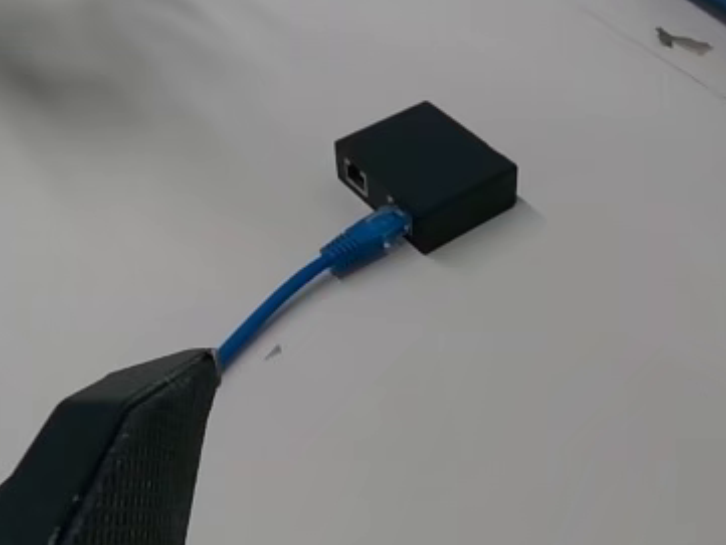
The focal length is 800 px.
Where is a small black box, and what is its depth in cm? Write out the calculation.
Position in the image: (415, 159)
Opposite edges: (375, 124), (483, 221)
Apparent size = √((483 - 375)² + (221 - 124)²) = 145 px
Actual size ≈ 5.5 cm
Distance = focal length · actual size / apparent size = 800 · 5.5 / 145 = 30.3 cm
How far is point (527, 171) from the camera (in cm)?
32.1
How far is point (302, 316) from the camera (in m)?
0.267
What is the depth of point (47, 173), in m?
0.316
